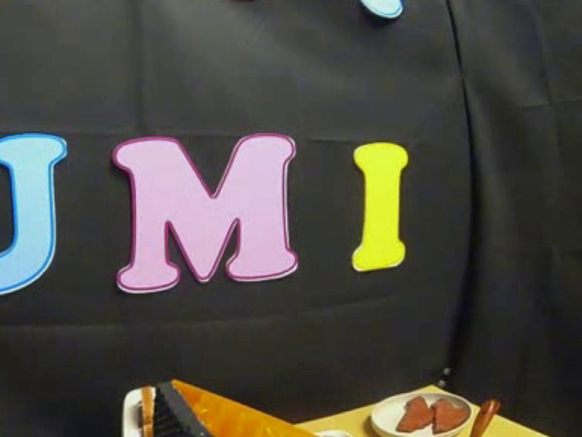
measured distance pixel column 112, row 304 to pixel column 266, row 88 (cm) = 53.6
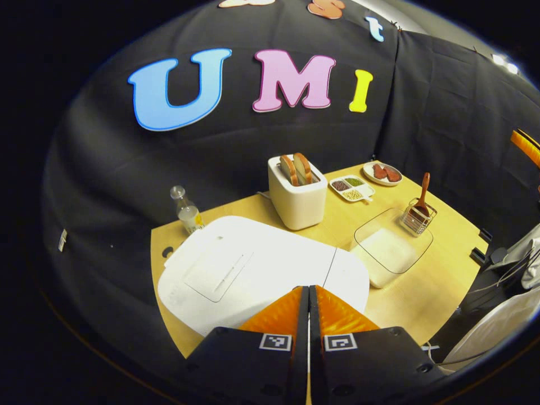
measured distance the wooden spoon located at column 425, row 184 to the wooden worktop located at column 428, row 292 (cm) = 38.3
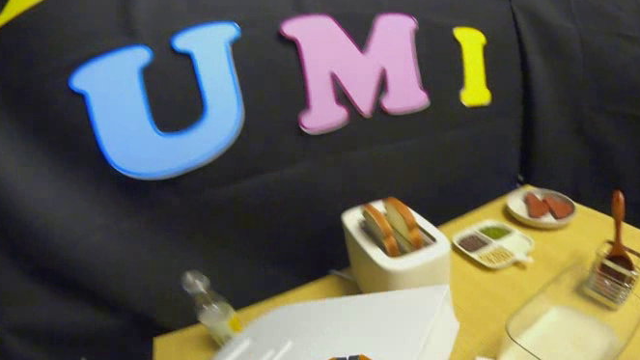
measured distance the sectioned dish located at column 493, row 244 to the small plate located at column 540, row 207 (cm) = 25.9
